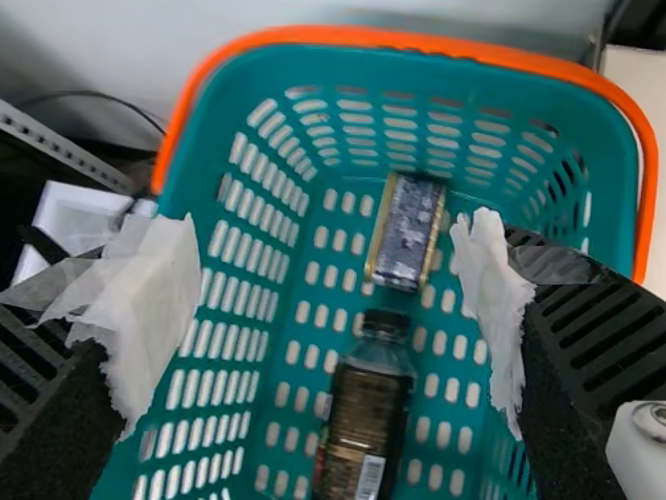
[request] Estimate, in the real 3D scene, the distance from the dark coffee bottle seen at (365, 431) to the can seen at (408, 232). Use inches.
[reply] 6 inches
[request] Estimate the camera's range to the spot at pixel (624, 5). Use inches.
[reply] 12 inches
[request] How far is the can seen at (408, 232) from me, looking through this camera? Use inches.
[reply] 17 inches
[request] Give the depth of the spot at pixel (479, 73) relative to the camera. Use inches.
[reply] 12 inches
